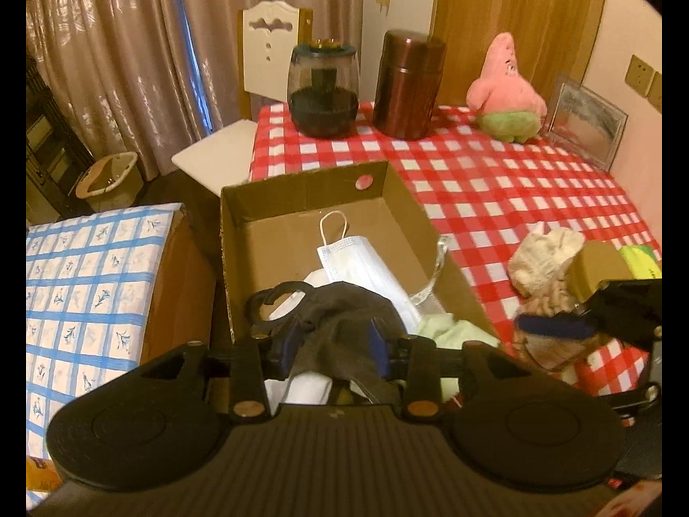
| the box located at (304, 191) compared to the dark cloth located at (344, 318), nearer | the dark cloth |
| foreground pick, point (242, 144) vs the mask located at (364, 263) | the mask located at (364, 263) |
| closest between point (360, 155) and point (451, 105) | point (360, 155) |
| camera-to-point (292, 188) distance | 0.36 meters |
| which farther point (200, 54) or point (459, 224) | point (200, 54) |
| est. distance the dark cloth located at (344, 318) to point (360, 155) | 0.33 meters |
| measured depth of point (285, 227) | 0.37 meters |
